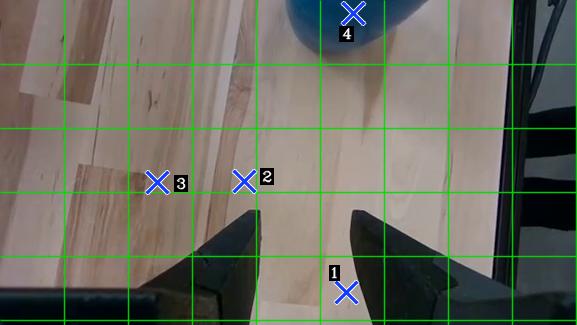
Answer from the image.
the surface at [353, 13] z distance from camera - 0.172 meters.
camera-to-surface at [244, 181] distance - 0.228 meters.
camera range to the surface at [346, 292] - 0.235 meters.
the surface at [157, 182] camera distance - 0.217 meters.
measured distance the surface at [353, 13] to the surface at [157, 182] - 0.159 meters.
